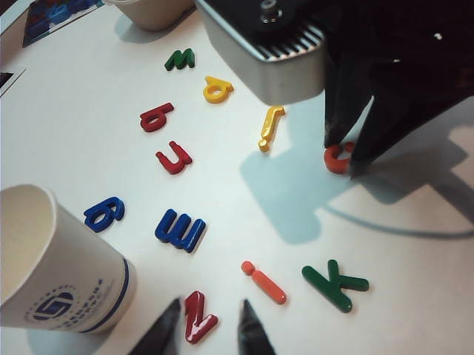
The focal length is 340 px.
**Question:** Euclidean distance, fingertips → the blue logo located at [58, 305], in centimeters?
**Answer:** Approximately 11.2 centimeters

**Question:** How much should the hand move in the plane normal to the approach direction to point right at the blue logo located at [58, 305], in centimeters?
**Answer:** Left 8.3 centimeters, then down 5.6 centimeters

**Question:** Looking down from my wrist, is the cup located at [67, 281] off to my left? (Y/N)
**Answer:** Y

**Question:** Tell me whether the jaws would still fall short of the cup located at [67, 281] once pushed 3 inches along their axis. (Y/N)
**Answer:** N

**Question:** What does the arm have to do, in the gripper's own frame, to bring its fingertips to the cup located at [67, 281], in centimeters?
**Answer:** Left 7.8 centimeters, then down 4.5 centimeters, then forward 5.5 centimeters

